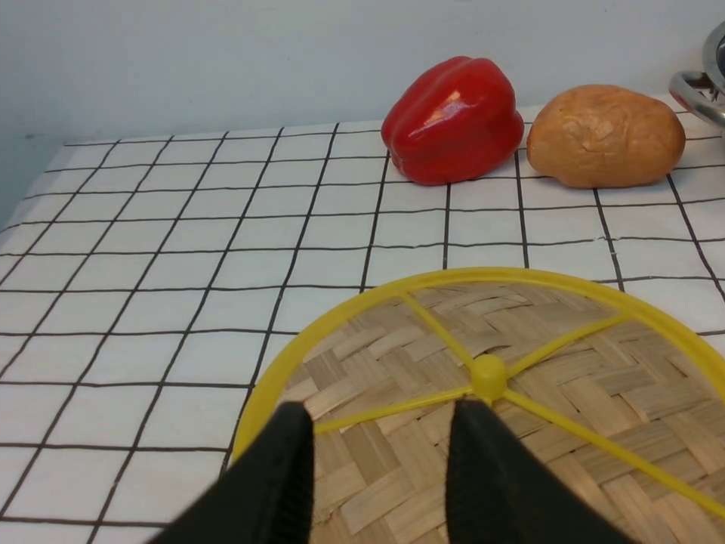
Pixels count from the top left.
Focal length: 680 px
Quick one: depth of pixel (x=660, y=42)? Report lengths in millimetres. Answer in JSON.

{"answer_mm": 523}

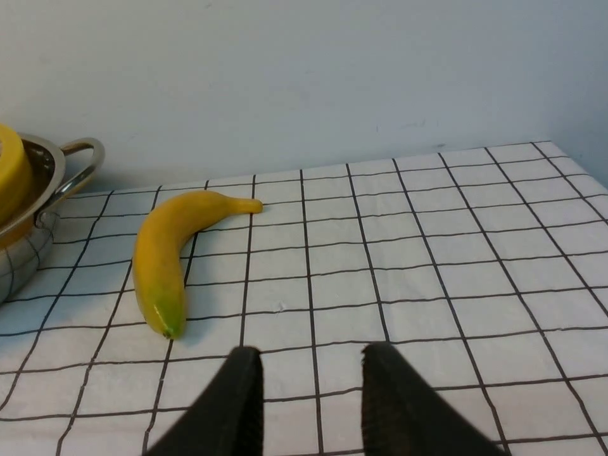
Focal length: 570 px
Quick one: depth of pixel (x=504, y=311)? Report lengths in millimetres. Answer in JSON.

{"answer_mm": 380}

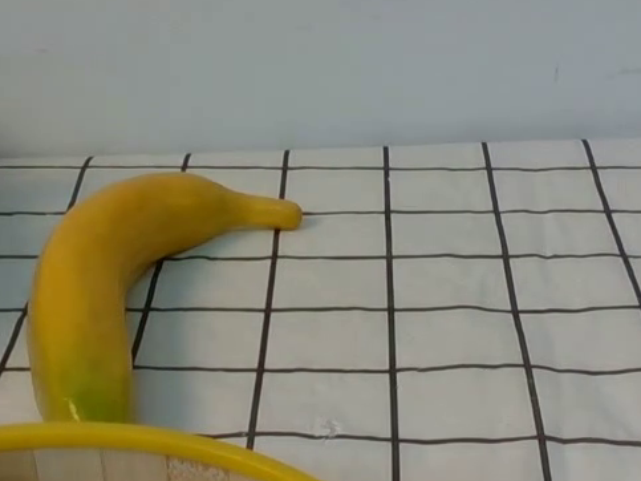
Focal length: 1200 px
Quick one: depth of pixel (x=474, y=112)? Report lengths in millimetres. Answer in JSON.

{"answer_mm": 584}

